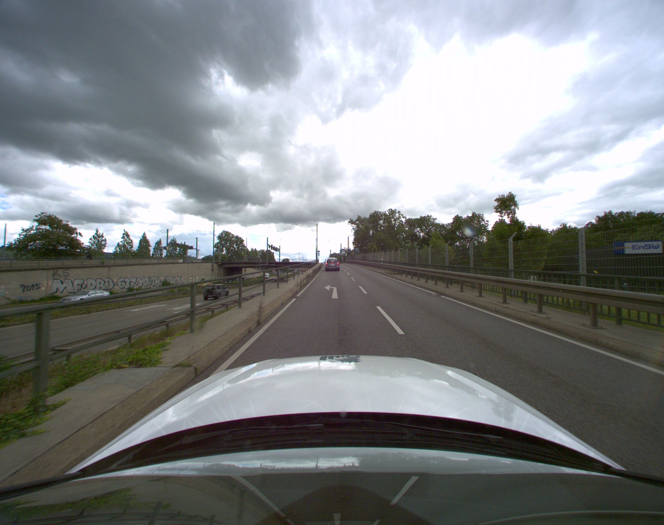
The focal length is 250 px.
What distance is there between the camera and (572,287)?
5.41 metres

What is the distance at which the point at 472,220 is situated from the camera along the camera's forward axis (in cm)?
7979

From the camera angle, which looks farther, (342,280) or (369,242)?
(369,242)

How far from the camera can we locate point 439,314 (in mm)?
6858

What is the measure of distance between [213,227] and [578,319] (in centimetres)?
7986

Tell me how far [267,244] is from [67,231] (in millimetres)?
43578

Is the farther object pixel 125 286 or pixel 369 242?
pixel 369 242

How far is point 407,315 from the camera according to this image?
6.96 meters

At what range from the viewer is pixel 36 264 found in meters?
34.0

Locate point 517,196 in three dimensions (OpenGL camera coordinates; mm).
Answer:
(7819, 2746, -10770)

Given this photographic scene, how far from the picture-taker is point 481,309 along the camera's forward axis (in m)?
7.51

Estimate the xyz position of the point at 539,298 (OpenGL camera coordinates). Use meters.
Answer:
(5.23, -0.96, -6.41)

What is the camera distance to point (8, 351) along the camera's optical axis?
9.43m

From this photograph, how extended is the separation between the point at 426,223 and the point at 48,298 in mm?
82560

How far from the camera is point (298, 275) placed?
2064cm

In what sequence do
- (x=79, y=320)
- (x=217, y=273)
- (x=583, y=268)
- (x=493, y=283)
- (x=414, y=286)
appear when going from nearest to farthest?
(x=583, y=268)
(x=493, y=283)
(x=414, y=286)
(x=79, y=320)
(x=217, y=273)

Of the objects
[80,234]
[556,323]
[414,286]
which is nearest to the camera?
[556,323]

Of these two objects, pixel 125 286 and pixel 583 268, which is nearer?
pixel 583 268

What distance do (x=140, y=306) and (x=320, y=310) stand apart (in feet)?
78.7

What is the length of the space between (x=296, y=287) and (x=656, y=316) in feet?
37.8

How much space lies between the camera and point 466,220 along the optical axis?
78.4 meters

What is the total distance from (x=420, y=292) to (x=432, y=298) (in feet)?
5.30

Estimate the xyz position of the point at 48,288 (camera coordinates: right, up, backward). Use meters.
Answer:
(-34.39, -3.25, -29.60)
